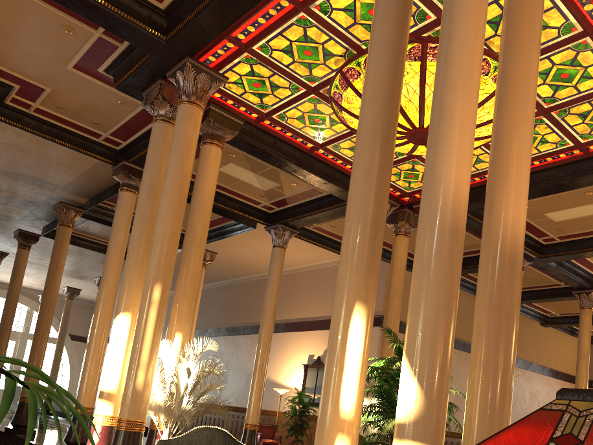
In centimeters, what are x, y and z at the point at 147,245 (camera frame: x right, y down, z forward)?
(-218, 35, 857)

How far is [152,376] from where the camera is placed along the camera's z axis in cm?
737

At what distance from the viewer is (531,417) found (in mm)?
765

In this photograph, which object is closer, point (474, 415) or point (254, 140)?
point (474, 415)

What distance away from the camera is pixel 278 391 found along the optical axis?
16.9m

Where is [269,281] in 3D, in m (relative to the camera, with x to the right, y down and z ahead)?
(-0.66, 1.46, 14.16)

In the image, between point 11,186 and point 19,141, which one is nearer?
point 19,141

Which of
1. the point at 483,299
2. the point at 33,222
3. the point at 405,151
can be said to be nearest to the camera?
the point at 483,299

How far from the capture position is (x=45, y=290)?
48.6 feet

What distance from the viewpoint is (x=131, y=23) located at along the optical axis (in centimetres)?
807

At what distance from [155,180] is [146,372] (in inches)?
118

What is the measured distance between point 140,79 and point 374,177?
565 centimetres

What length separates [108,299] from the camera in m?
11.5

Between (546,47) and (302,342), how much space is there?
1261 cm

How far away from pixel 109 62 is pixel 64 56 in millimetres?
715

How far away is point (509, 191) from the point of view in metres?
4.63

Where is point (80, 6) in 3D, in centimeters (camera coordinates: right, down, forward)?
(-270, -261, 793)

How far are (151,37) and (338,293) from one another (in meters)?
5.26

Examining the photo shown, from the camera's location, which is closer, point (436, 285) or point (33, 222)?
point (436, 285)

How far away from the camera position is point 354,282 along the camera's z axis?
4.51m

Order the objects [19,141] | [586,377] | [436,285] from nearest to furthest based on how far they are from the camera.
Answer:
[436,285] < [19,141] < [586,377]

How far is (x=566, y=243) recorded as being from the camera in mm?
13470

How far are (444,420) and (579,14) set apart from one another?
5.43 m
